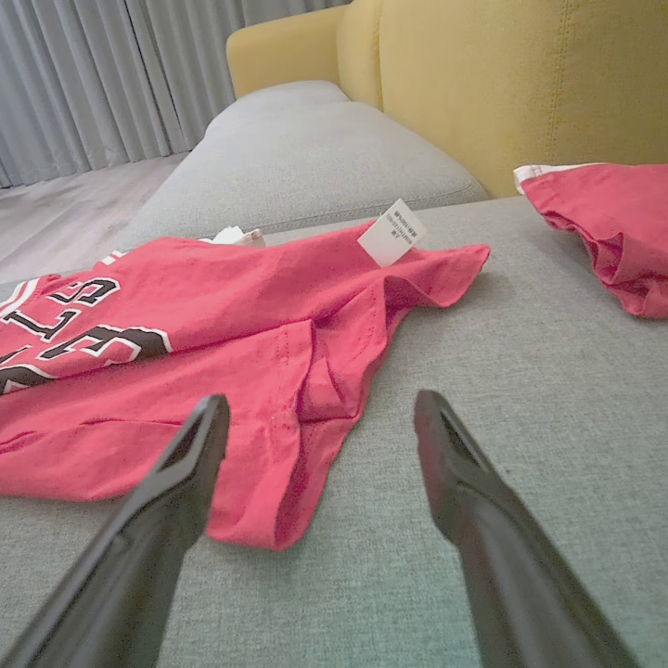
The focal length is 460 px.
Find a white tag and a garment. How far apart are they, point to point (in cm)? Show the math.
White tag: pixel (394, 233), depth ≈ 26.4 cm
Garment: pixel (250, 323), depth ≈ 24.7 cm
Gap in the image plane ≈ 9.7 cm
Depth gap = 26.4 − 24.7 = 1.7 cm
Distance = √(gap in the image plane² + depth gap²) = √(9.7² + 1.7²) = 9.8 cm
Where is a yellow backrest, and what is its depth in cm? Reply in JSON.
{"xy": [556, 82], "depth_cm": 50.8}
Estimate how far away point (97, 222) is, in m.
2.183
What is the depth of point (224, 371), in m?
0.227
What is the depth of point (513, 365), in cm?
22.2
